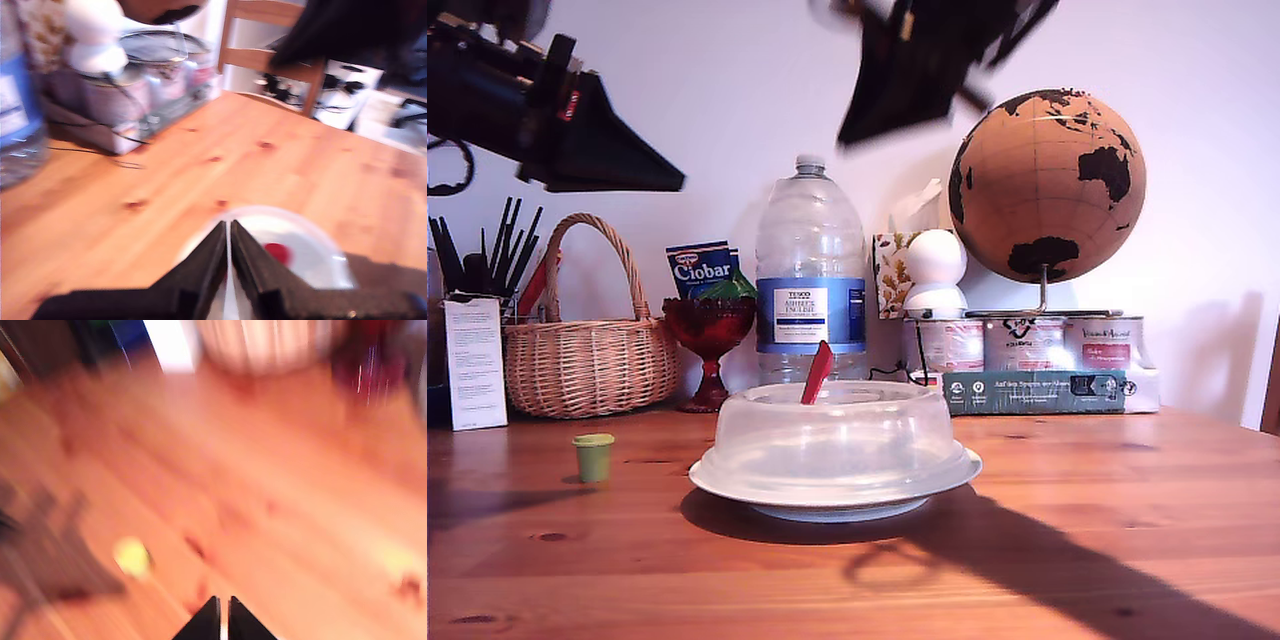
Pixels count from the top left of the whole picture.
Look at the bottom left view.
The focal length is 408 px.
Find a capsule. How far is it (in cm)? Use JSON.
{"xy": [131, 555], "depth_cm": 42.9}
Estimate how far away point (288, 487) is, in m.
0.46
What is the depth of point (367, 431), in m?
0.48
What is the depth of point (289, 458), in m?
0.48
